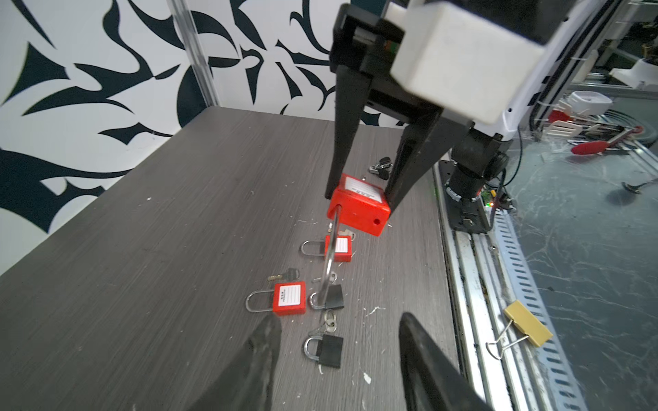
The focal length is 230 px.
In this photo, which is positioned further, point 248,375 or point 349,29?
point 349,29

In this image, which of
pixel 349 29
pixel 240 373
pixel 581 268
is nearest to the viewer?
pixel 240 373

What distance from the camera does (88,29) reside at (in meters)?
0.47

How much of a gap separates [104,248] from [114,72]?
15.05 inches

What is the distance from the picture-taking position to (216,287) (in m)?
0.36

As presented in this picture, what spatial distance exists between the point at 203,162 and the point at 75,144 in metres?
0.23

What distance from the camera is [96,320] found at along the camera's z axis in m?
0.33

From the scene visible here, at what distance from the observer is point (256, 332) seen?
0.08 meters

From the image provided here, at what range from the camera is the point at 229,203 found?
0.48 meters

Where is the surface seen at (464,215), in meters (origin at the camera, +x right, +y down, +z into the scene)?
(0.254, 0.037, 0.460)

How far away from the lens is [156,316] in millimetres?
332

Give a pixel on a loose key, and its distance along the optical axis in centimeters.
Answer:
(287, 274), 37.7 centimeters

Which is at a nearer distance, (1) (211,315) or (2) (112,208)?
(1) (211,315)

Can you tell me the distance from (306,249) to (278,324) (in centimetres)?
32.4

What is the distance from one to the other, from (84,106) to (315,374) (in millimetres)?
658

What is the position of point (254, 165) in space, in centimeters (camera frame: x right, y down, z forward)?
(-20.6, -7.2, 56.9)

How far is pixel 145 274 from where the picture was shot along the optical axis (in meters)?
0.38

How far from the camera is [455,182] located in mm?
475
